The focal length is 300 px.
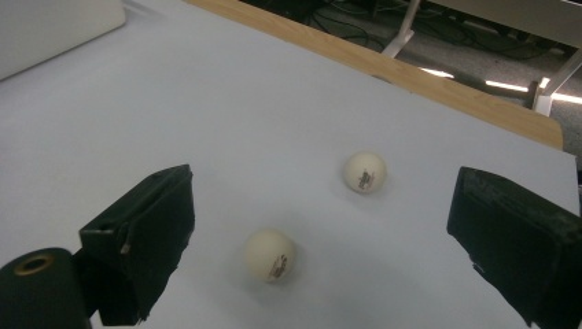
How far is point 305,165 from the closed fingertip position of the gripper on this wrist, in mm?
202

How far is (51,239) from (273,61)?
1.070ft

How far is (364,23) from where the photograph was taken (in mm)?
1773

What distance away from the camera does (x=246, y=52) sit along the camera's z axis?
43.1 cm

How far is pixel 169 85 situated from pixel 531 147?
45.2cm

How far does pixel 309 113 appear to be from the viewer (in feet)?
1.191

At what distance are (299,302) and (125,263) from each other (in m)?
0.197

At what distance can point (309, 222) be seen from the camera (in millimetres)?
274

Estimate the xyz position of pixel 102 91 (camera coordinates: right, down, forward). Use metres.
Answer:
(-0.229, -0.090, 0.361)

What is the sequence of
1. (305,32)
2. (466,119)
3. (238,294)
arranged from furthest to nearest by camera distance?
(305,32) → (466,119) → (238,294)

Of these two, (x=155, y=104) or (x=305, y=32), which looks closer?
(x=155, y=104)

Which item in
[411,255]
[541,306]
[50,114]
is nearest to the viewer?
[541,306]

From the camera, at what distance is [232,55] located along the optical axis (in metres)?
0.425

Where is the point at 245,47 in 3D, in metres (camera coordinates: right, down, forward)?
(-0.066, -0.174, 0.439)

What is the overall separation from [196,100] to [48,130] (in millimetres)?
158

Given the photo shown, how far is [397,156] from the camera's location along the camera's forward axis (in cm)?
33.0

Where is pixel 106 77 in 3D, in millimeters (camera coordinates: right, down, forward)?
(-233, -112, 376)

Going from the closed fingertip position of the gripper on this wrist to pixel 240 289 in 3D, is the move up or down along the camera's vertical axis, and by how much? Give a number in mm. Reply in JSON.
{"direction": "down", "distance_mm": 90}

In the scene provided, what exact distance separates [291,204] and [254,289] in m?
0.084

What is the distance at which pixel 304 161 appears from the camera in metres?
0.317

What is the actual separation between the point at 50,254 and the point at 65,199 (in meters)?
0.262

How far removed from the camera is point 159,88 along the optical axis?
14.60 inches

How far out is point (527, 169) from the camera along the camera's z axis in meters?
0.334

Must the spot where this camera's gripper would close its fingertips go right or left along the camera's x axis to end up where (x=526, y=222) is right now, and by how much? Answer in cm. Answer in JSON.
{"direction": "right", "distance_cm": 4.3}

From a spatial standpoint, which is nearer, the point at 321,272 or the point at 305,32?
the point at 321,272

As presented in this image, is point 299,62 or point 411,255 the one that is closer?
point 411,255

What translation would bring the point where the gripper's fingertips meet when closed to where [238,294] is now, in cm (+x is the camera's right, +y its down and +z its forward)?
(-4.9, 9.3, 12.0)
